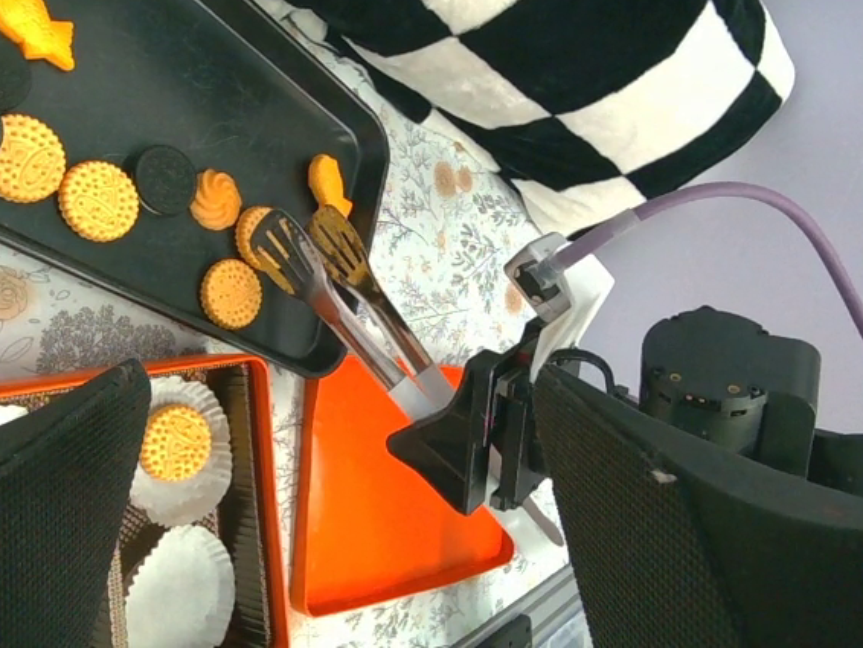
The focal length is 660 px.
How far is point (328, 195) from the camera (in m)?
0.54
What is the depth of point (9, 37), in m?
0.36
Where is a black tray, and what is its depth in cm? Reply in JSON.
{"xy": [194, 76], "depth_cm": 45.9}
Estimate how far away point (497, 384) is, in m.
0.36
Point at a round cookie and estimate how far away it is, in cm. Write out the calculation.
Position in the image: (23, 174)
Endpoints: (8, 200), (43, 124)
Size in the image = √((43 - 8)² + (200 - 124)²) = 84 px
Actual size ≈ 4.8 cm
Depth = focal length · actual size / size in the image = 660 · 4.8 / 84 = 37.7 cm
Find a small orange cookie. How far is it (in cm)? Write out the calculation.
Position in the image: (217, 205)
Endpoints: (210, 229), (224, 173)
Size in the image = √((224 - 210)² + (229 - 173)²) = 58 px
Actual size ≈ 4.1 cm
Depth = focal length · actual size / size in the image = 660 · 4.1 / 58 = 46.7 cm
